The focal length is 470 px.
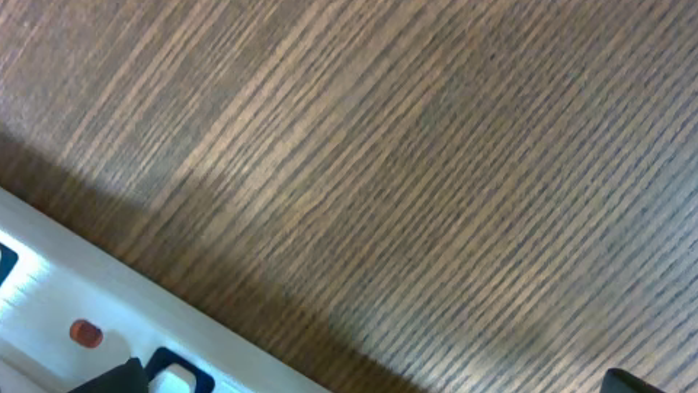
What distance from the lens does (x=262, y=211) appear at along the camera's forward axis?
0.120 m

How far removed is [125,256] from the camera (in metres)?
0.128

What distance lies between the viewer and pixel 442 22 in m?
0.109

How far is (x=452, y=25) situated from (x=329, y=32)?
0.029 metres

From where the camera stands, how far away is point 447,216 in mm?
110

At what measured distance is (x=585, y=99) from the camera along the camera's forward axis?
103mm

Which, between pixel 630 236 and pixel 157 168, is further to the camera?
pixel 157 168

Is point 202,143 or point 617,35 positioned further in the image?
point 202,143

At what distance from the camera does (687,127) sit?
9.9cm

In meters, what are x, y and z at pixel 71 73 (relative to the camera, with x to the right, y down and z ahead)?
(-0.073, -0.032, 0.129)

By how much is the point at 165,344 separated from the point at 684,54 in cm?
13.0

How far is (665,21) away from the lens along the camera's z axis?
0.099 meters

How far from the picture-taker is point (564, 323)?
10.6cm

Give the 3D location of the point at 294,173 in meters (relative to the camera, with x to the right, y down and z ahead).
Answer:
(-0.013, -0.005, 0.118)

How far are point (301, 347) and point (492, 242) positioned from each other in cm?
5.4

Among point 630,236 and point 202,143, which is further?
point 202,143

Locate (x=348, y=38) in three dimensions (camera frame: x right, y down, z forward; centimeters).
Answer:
(0.0, -3.7, 11.4)

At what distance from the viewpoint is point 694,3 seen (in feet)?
0.321

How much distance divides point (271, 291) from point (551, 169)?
74mm

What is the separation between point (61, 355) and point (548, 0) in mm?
134

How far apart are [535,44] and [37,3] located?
128mm
